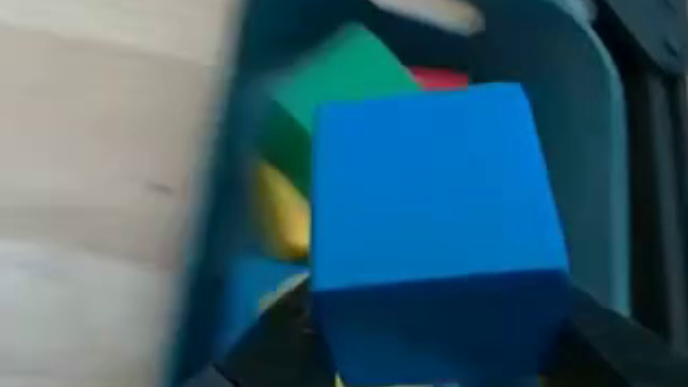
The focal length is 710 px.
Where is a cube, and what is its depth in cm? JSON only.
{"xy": [351, 70], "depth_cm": 16.1}
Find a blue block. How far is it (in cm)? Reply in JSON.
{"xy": [438, 251], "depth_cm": 8.2}
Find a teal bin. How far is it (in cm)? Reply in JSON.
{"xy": [530, 46], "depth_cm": 20.3}
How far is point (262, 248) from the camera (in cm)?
17.6
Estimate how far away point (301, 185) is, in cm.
17.3
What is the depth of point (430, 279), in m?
0.080
